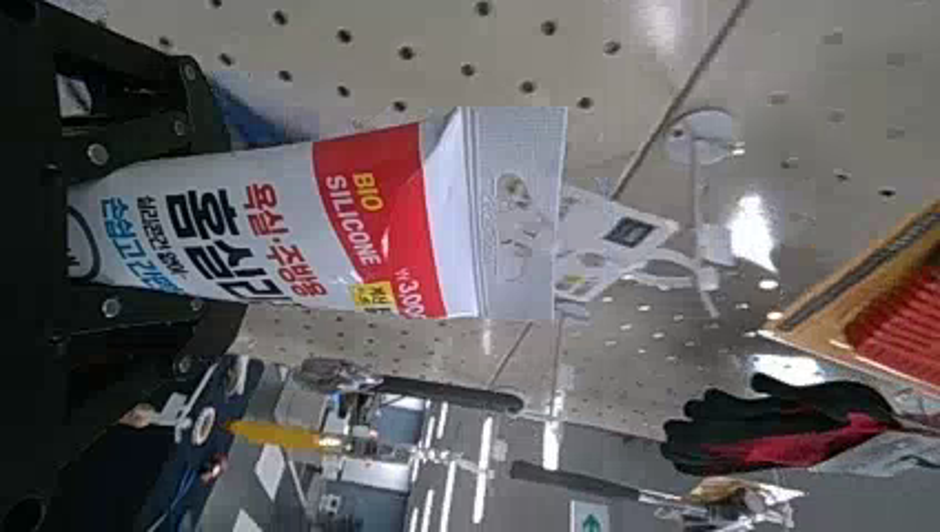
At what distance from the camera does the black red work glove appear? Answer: 32.4 cm
